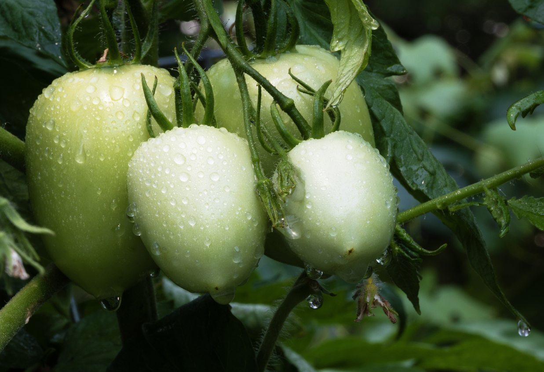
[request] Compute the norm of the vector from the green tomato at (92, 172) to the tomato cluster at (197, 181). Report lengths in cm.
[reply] Approximately 3.7 centimetres.
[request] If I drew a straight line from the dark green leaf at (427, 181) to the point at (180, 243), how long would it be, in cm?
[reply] Approximately 10.2 centimetres.
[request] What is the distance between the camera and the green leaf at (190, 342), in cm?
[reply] Approximately 27.5 centimetres.
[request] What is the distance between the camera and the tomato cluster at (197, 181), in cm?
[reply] Approximately 21.8 centimetres.
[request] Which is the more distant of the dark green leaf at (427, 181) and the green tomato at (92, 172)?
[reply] The dark green leaf.
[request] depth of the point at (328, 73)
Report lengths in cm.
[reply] Approximately 25.4 centimetres.
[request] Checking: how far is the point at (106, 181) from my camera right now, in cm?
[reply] Approximately 23.4 centimetres.
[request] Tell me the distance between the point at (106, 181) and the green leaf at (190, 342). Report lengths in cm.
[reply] Approximately 7.3 centimetres.
